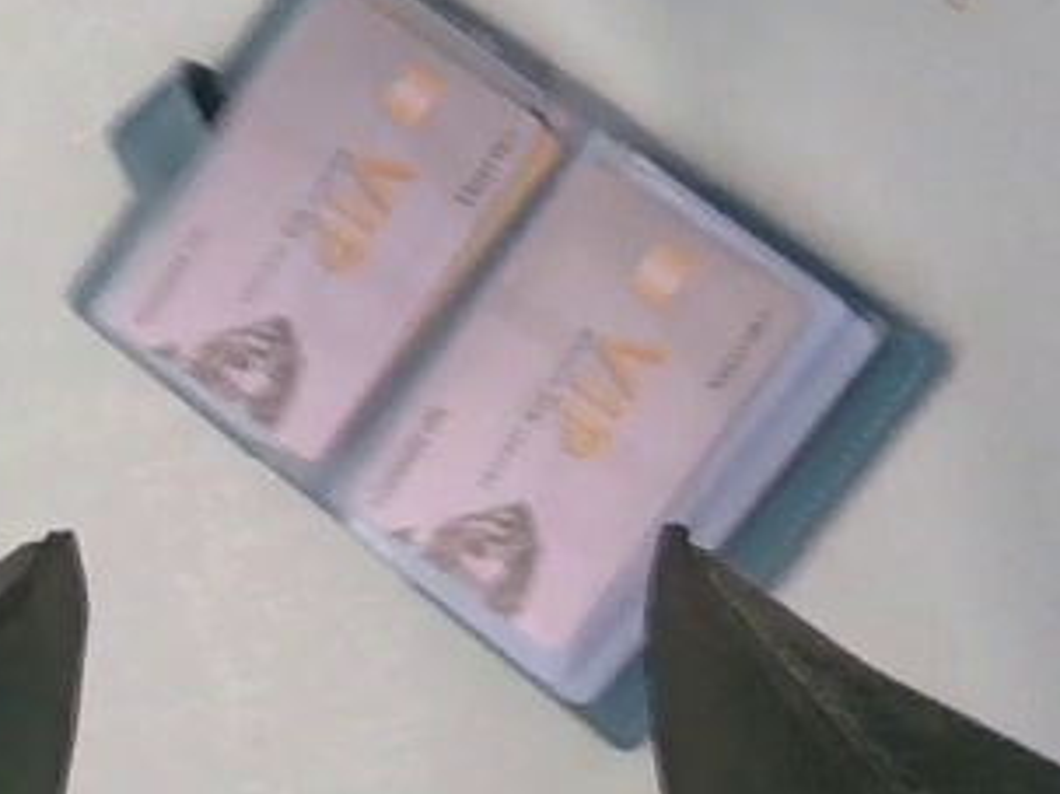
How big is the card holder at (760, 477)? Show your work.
Physical span: about 16.4 cm
Opposite edges: (175, 68), (795, 559)
Span in pixels = sqrt((795 - 175)^2 + (559 - 68)^2) = 791 px
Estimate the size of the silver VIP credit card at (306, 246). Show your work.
Physical span: about 8.6 cm
Opposite edges: (199, 390), (447, 60)
Span in pixels = sqrt((447 - 199)^2 + (390 - 60)^2) = 413 px
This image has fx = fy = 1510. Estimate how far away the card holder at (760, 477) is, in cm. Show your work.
Distance from the camera = focal length * physical span / span in pixels = 1510 * 16.4 / 791 = 31.3 cm
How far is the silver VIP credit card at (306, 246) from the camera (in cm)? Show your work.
Distance from the camera = focal length * physical span / span in pixels = 1510 * 8.6 / 413 = 31.4 cm
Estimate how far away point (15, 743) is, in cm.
11.7
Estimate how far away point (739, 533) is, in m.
0.30
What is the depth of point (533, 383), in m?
0.30
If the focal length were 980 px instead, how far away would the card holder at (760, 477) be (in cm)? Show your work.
Distance from the camera = focal length * physical span / span in pixels = 980 * 16.4 / 791 = 20.3 cm
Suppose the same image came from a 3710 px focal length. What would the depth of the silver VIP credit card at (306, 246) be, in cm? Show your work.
Distance from the camera = focal length * physical span / span in pixels = 3710 * 8.6 / 413 = 77.3 cm
